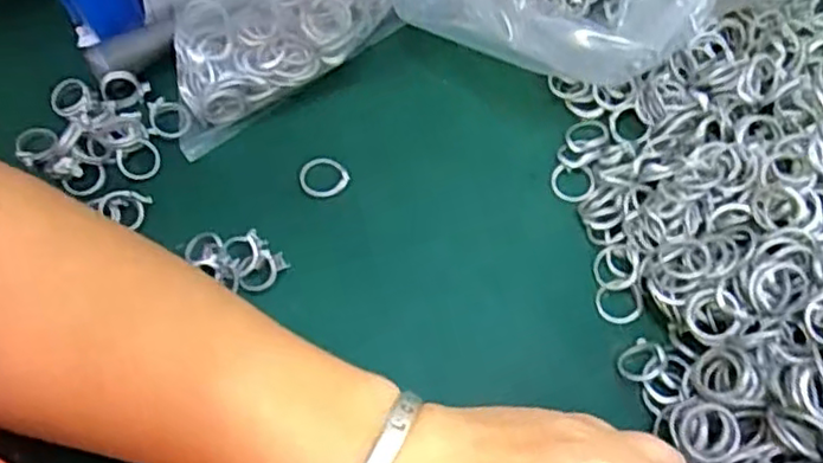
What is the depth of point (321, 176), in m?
0.36
